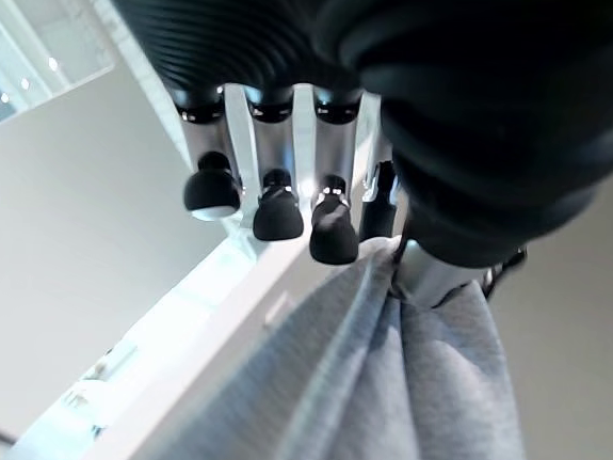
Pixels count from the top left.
What's the distance from my viewpoint to pixel (488, 426), in centimeters?
7.5 cm
the depth at pixel (434, 247), in centimeters?
8.5 cm
Range to pixel (321, 10), in centimeters?
6.4 cm
What's the z-distance of pixel (311, 375) from the camera, in centimeters?
7.9 cm
Need depth of pixel (425, 267) from the camera. (Unit: centimeters)
9.1 cm
How far do you reckon pixel (388, 343) is from pixel (311, 375), in centimeters?
2.4 cm
